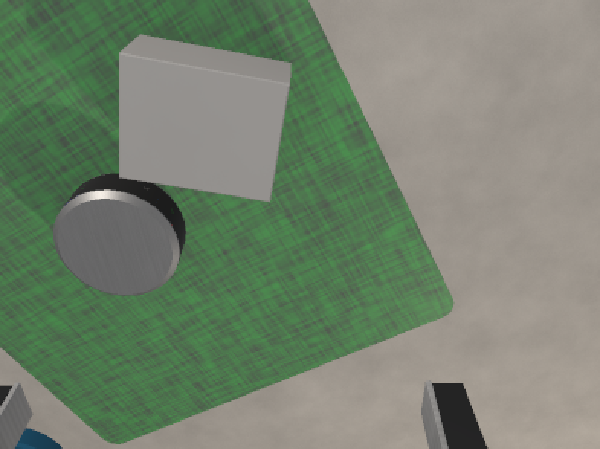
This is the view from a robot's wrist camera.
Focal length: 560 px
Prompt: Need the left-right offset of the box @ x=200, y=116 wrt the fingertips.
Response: Left by 42 mm.

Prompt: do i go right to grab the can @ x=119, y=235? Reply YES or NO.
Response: NO.

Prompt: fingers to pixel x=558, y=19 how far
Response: Approx. 322 mm.

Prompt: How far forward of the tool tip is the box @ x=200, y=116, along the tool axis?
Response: Approx. 222 mm.

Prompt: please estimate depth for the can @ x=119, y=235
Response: Approx. 374 mm.

